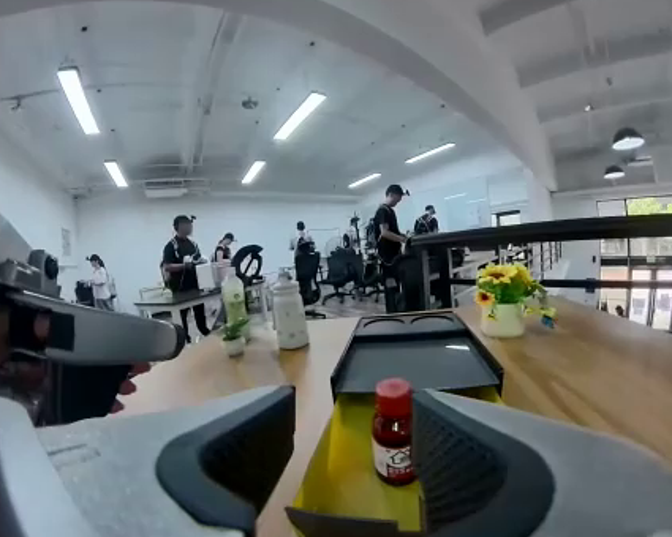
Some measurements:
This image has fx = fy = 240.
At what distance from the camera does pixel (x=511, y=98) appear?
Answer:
2.40 m.
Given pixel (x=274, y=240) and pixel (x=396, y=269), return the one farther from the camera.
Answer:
Pixel (x=274, y=240).
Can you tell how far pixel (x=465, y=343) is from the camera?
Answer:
0.34 m.
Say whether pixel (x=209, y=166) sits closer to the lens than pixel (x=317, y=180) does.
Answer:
Yes.
